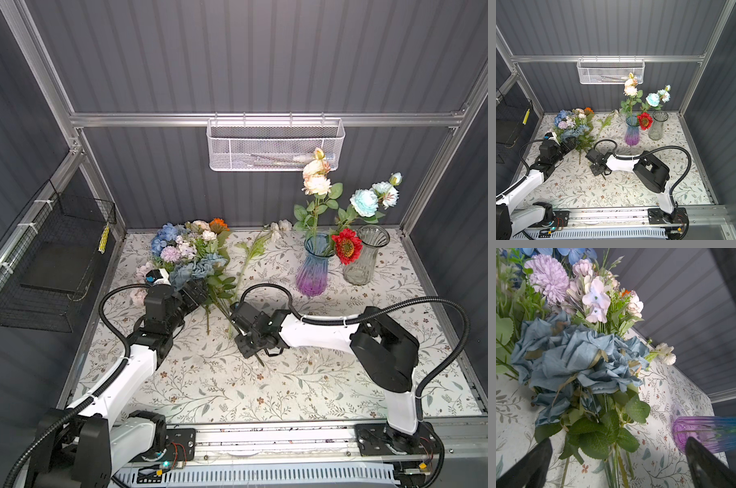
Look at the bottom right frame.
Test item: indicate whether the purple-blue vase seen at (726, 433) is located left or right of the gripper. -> right
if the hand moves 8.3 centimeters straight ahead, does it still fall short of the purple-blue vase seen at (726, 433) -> yes
